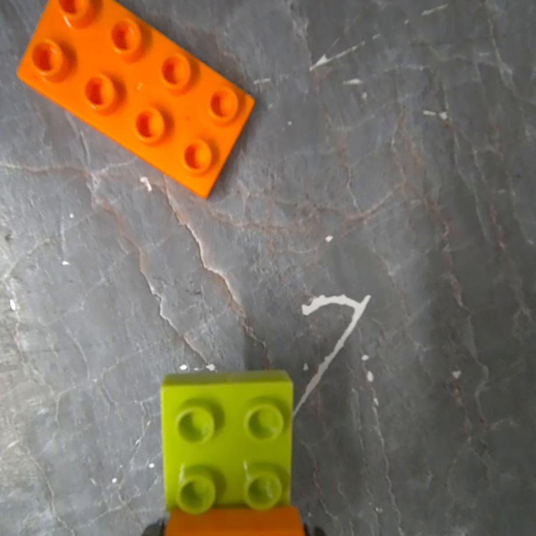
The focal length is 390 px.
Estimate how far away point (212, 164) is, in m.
0.120
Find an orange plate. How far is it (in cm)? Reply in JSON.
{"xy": [99, 61], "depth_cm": 11.4}
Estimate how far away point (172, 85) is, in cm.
11.3
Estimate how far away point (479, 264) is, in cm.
14.2
